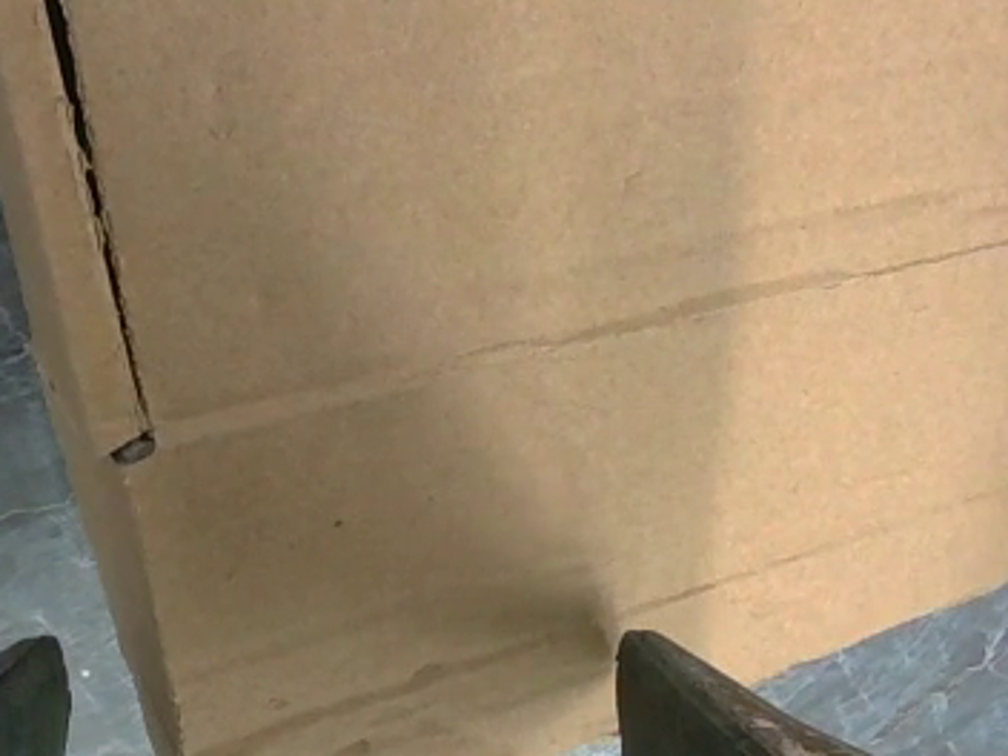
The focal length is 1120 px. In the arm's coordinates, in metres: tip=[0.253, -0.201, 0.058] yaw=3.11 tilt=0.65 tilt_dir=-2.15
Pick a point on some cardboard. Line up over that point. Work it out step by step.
Cardboard: pixel (565, 236)
Spot straight below the gripper: (326, 657)
Offset right in the picture ≈ 0.022 m
Offset up in the picture ≈ 0.055 m
Picture right, in the arm's axes = (cos(yaw), sin(yaw)) = (cos(3.11), sin(3.11)) = (-1.000, 0.032)
Picture up, in the arm's axes = (-sin(yaw), cos(yaw)) = (-0.032, -1.000)
Move = offset right * picture right + offset up * picture up = 0.022 * (-1.000, 0.032) + 0.055 * (-0.032, -1.000) = (-0.024, -0.054) m
New position = tip + move = (0.253, -0.201) + (-0.024, -0.054) = (0.229, -0.255) m
Distance to move = sqrt((-0.024)^2 + (-0.054)^2) = 0.059 m
Lined up to begin with (within 0.02 m)? 0.059 >= 0.02, so no
